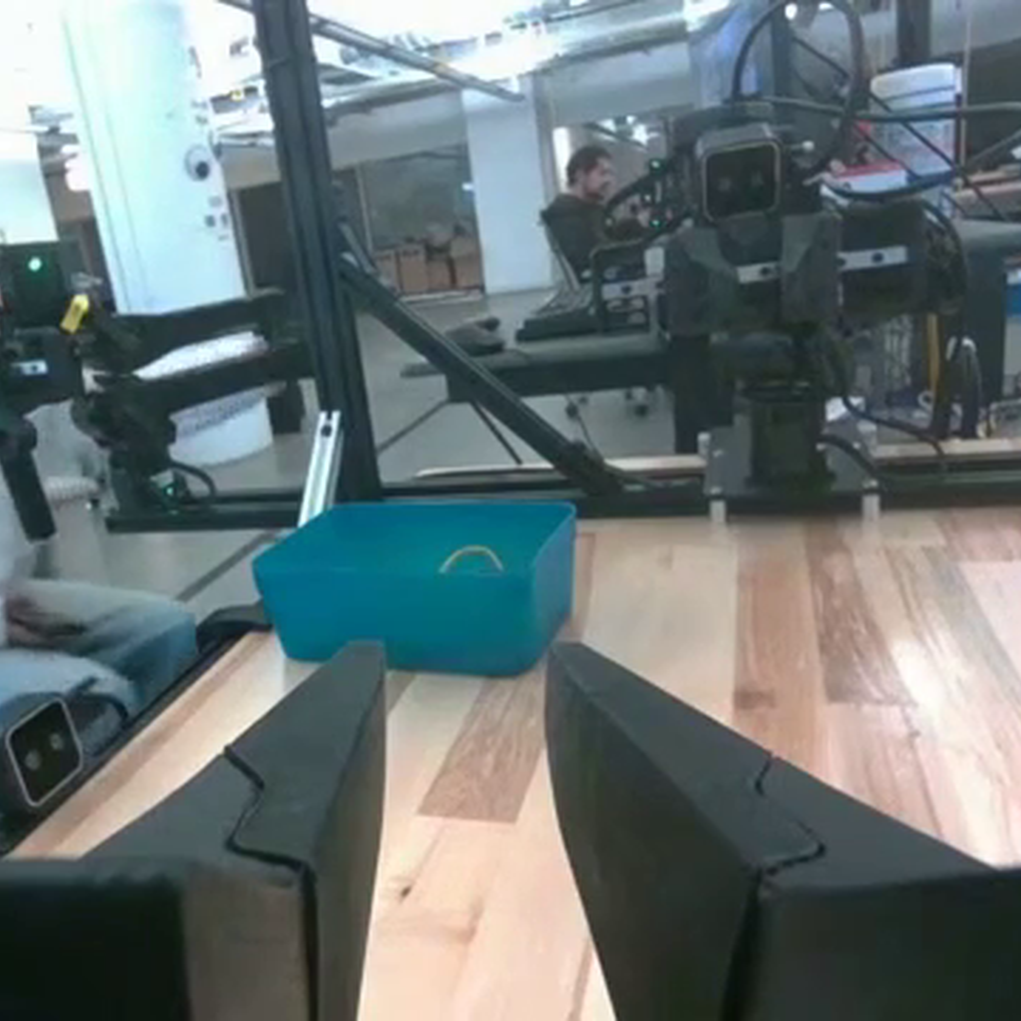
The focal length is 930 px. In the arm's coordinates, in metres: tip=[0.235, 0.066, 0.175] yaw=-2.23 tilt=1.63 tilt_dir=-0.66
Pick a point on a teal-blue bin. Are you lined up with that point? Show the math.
Teal-blue bin: at (438, 579)
Going straight down, the gripper lands: below the picture
Gap right in the picture ≈ 0.003 m
Gap up in the picture ≈ 0.385 m
Picture right, in the arm's axes = (cos(yaw), sin(yaw)) = (cos(-2.23), sin(-2.23)) = (-0.612, -0.790)
Picture up, in the arm's axes = (-sin(yaw), cos(yaw)) = (0.790, -0.612)
Move = gap right × picture right + gap up × picture up = 0.003 × (-0.612, -0.790) + 0.385 × (0.790, -0.612) = (0.302, -0.238) m
Target = tip + move = (0.235, 0.066) + (0.302, -0.238) = (0.537, -0.172) m
Length of the move = √(0.302² + (-0.238)²) = 0.385 m
Lined up (within 0.02 m)? 0.385 ≥ 0.02, so no
